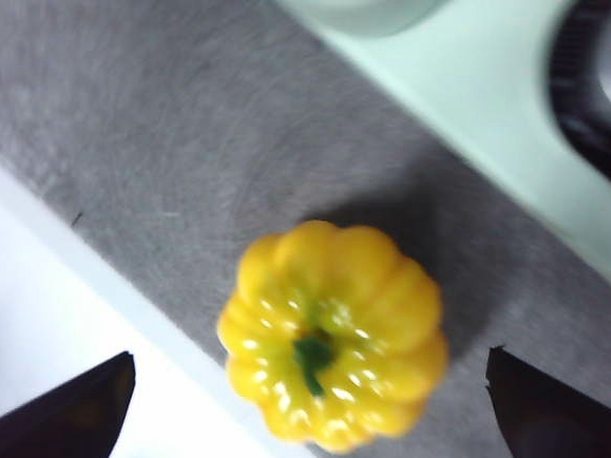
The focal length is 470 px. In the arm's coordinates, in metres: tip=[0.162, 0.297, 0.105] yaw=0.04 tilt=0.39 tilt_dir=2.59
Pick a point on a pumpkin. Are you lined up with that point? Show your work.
Pumpkin: at (332, 332)
Where the gripper would land: (341, 332)
Offset right in the image ~ -0.004 m
Offset up in the image ~ -0.001 m
Image right, in the arm's axes = (cos(yaw), sin(yaw)) = (cos(0.04), sin(0.04)) = (0.999, 0.040)
Image up, in the arm's axes = (-sin(yaw), cos(yaw)) = (-0.040, 0.999)
Move = offset right * image right + offset up * image up = -0.004 * (0.999, 0.040) + (-0.001) * (-0.040, 0.999) = (-0.004, -0.001) m
Goal = tip + move = (0.162, 0.297) + (-0.004, -0.001) = (0.158, 0.296) m
Length of the move = sqrt((-0.004)**2 + (-0.001)**2) = 0.004 m
Lined up (within 0.02 m)? 0.004 < 0.02, so yes
